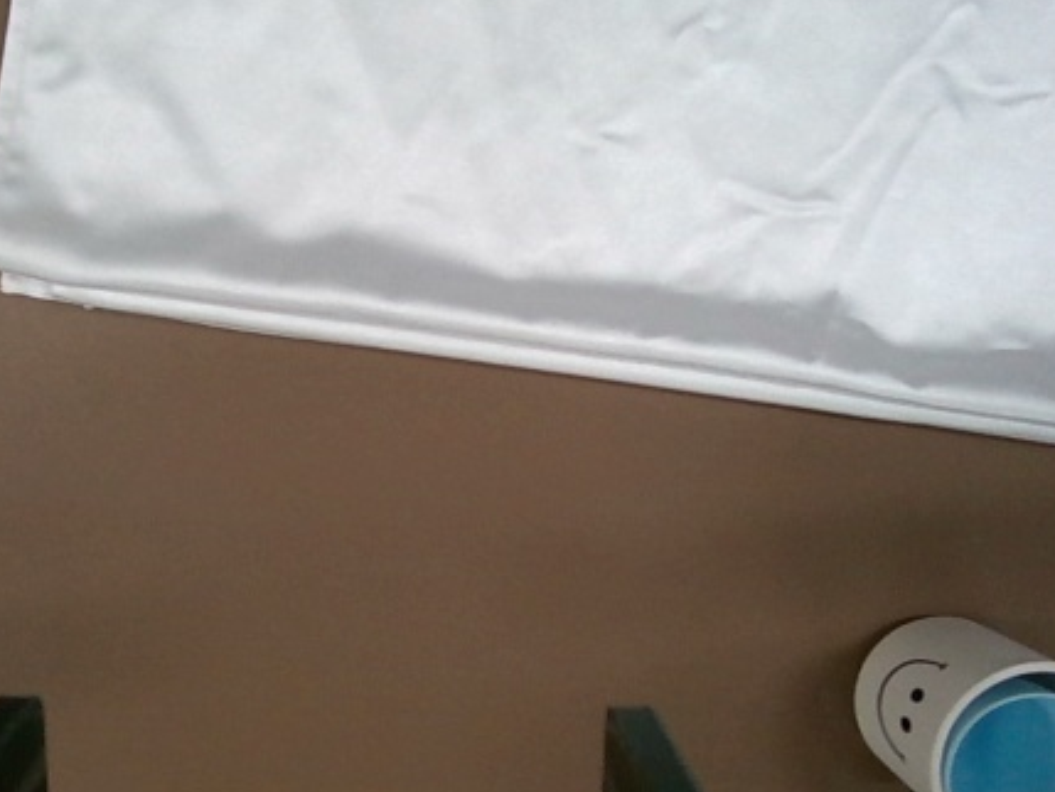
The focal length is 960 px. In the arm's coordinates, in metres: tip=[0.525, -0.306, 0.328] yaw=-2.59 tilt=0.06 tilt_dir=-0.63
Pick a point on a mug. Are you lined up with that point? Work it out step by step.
Mug: pixel (920, 685)
Going straight down, the gripper lands at: (382, 488)
Gap right in the picture ≈ 0.250 m
Gap up in the picture ≈ -0.089 m
Picture right, in the arm's axes = (cos(yaw), sin(yaw)) = (cos(-2.59), sin(-2.59)) = (-0.852, -0.524)
Picture up, in the arm's axes = (-sin(yaw), cos(yaw)) = (0.524, -0.852)
Move = gap right · picture right + gap up · picture up = 0.250 · (-0.852, -0.524) + (-0.089) · (0.524, -0.852) = (-0.260, -0.055) m
New position = tip + move = (0.525, -0.306) + (-0.260, -0.055) = (0.265, -0.361) m
Length of the move = √((-0.260)² + (-0.055)²) = 0.266 m
Lined up (within 0.02 m)? 0.266 ≥ 0.02, so no
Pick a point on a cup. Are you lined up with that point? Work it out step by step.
Cup: pixel (1046, 778)
Going straight down, the gripper lands at: (382, 488)
Gap right in the picture ≈ 0.296 m
Gap up in the picture ≈ -0.126 m
Picture right, in the arm's axes = (cos(yaw), sin(yaw)) = (cos(-2.59), sin(-2.59)) = (-0.852, -0.524)
Picture up, in the arm's axes = (-sin(yaw), cos(yaw)) = (0.524, -0.852)
Move = gap right · picture right + gap up · picture up = 0.296 · (-0.852, -0.524) + (-0.126) · (0.524, -0.852) = (-0.318, -0.048) m
New position = tip + move = (0.525, -0.306) + (-0.318, -0.048) = (0.207, -0.354) m
Length of the move = √((-0.318)² + (-0.048)²) = 0.322 m
Lined up (within 0.02 m)? 0.322 ≥ 0.02, so no
